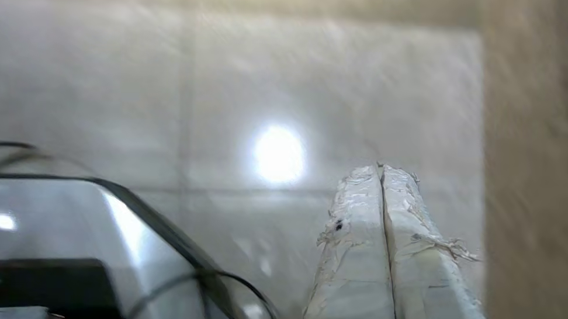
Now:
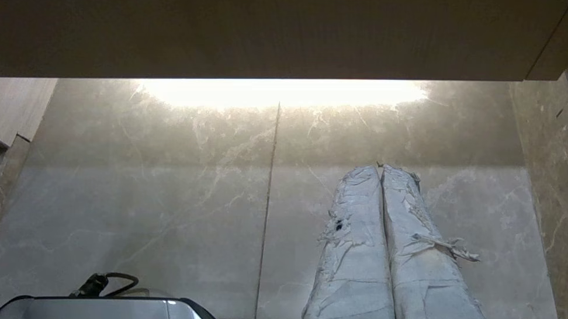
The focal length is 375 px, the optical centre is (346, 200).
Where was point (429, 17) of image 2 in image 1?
out of view
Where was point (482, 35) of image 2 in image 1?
out of view
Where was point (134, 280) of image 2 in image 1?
[31, 145]
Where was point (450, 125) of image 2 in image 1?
out of view
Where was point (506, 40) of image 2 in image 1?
out of view
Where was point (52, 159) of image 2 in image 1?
out of view
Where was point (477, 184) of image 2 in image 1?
[427, 47]
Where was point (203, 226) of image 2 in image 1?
[109, 82]
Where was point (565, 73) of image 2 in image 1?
out of view
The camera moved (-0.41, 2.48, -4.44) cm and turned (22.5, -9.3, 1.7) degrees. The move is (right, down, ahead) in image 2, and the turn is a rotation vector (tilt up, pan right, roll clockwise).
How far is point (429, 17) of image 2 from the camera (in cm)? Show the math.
Same point in image 1: out of view, so can't triangulate
Estimated depth: about 54.7 cm
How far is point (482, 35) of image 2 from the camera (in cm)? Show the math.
Same point in image 1: out of view, so can't triangulate
Estimated depth: about 57.8 cm
